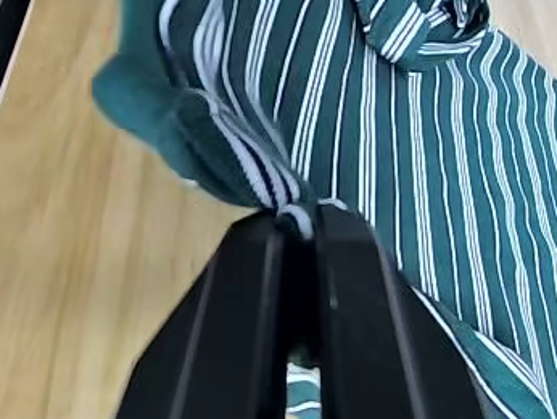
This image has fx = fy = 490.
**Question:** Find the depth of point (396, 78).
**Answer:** Depth: 30.3 centimeters.

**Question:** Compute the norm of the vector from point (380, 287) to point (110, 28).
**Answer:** That's roughly 17.0 centimeters.

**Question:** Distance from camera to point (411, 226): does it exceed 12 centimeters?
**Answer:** Yes.

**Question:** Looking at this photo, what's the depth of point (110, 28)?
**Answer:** Point (110, 28) sits about 19.2 centimeters away.

